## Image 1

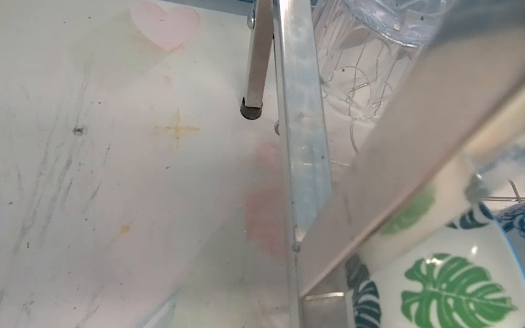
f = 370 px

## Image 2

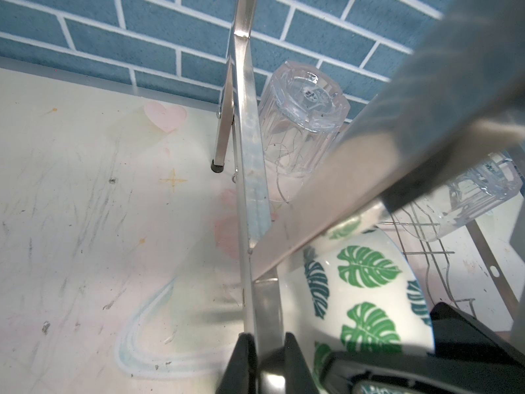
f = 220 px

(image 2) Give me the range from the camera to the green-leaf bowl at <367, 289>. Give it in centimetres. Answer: 8.8 cm
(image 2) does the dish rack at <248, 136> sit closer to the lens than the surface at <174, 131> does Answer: yes
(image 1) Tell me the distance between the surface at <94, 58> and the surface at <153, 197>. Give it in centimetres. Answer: 11.4 cm
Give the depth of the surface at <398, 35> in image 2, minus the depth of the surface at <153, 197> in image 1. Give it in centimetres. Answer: 4.5 cm
